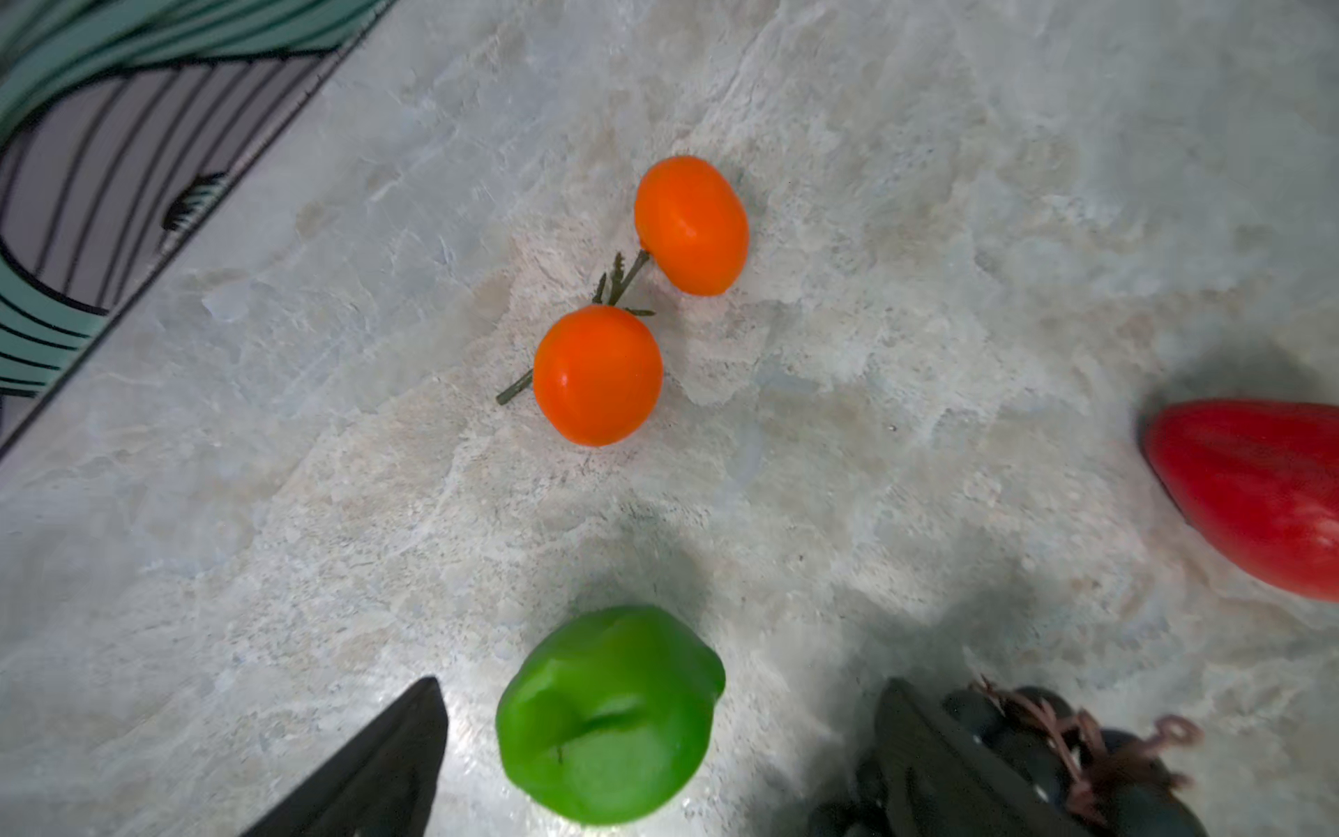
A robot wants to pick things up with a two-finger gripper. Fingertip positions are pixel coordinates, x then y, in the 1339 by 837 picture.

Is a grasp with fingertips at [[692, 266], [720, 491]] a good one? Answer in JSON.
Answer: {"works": false, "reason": "misses"}

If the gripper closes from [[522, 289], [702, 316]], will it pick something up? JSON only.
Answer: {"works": false, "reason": "slips"}

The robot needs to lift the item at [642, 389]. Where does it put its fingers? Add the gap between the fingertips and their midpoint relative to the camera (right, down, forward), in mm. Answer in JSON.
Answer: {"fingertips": [[522, 426], [686, 348]], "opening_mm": 67, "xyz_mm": [-21, -14, 175]}

